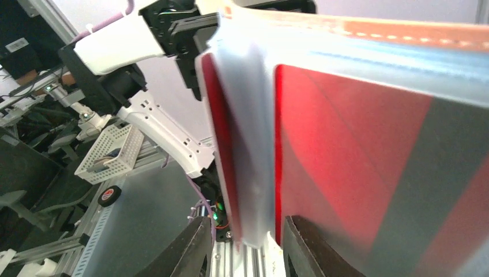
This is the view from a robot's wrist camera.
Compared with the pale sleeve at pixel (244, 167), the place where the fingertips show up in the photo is lower.
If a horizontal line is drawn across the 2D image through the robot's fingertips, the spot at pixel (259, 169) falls above it.
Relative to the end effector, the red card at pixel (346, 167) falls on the right.
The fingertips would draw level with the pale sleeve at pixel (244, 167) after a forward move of 1.8 centimetres.
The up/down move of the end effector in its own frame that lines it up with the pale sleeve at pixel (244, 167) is 1.7 centimetres up.
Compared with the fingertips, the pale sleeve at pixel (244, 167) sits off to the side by 0.3 centimetres left.
